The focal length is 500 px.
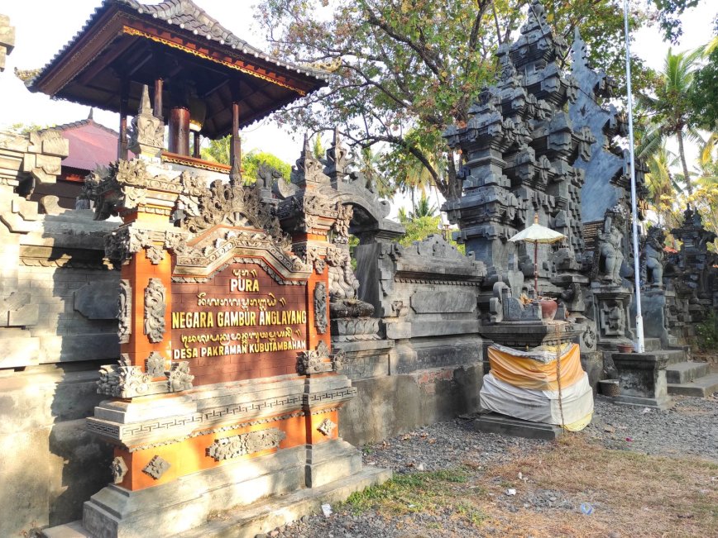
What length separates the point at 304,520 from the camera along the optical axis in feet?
14.4

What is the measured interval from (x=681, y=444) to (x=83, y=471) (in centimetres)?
739

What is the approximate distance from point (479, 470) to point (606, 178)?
1025 centimetres

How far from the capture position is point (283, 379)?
5.02 m

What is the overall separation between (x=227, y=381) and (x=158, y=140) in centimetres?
222

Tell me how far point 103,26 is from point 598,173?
39.5 ft

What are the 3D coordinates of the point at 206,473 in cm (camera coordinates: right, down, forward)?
(-128, 171, 419)

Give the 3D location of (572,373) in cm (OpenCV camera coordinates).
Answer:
(329, 162, 770)

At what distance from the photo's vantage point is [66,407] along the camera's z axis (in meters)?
4.44

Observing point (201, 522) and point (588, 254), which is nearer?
point (201, 522)

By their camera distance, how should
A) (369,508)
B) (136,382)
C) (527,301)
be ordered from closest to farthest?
(136,382) < (369,508) < (527,301)

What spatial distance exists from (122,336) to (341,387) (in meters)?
2.32

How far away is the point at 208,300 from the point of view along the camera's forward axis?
451cm

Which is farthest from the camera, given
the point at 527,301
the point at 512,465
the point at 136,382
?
the point at 527,301

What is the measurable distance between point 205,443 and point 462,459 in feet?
11.4

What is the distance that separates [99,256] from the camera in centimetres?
483

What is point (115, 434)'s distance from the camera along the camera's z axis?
3.71m

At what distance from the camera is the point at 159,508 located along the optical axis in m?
3.75

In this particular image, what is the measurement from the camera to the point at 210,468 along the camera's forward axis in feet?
14.0

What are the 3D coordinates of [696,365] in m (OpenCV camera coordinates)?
(8.04, 2.31, 11.90)

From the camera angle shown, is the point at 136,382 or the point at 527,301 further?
the point at 527,301

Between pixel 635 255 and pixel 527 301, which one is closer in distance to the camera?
pixel 527 301

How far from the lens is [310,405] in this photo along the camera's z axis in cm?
501
